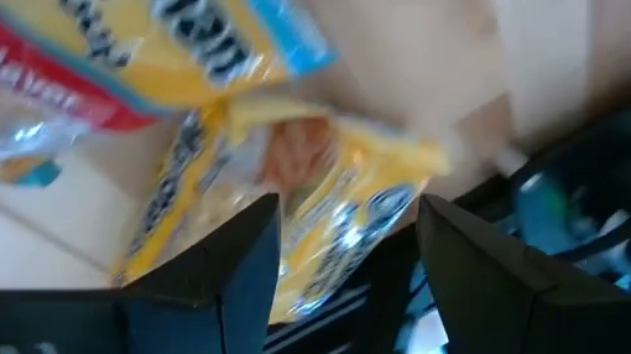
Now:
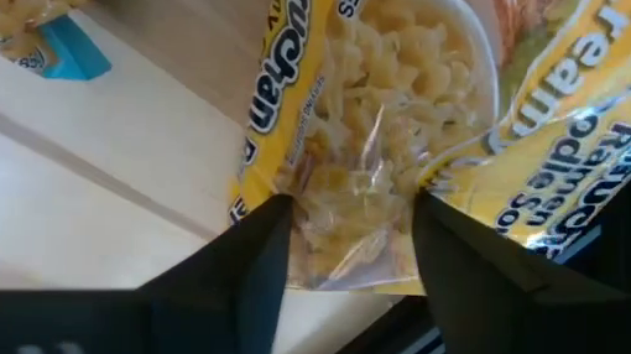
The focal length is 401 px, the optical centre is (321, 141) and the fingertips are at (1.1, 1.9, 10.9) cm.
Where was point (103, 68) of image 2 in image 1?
[52, 178]
